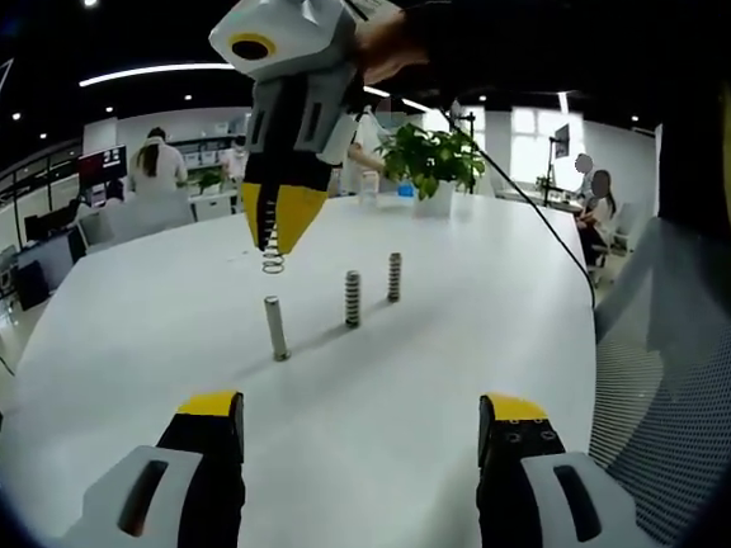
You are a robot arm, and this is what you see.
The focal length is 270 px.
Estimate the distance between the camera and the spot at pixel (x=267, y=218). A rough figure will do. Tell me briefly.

Maybe 7in.

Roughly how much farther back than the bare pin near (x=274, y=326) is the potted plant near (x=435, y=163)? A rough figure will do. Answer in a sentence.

The potted plant near (x=435, y=163) sits 23in further back.

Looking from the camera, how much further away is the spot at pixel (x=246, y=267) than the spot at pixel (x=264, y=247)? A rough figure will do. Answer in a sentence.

My estimate is 10in.

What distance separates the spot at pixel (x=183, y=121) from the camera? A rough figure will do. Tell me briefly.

About 152in from the camera.

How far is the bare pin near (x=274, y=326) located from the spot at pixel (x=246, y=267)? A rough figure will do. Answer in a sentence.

It comes to 11in.

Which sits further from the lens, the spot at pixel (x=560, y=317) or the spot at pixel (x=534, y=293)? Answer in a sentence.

The spot at pixel (x=534, y=293) is the farther one.

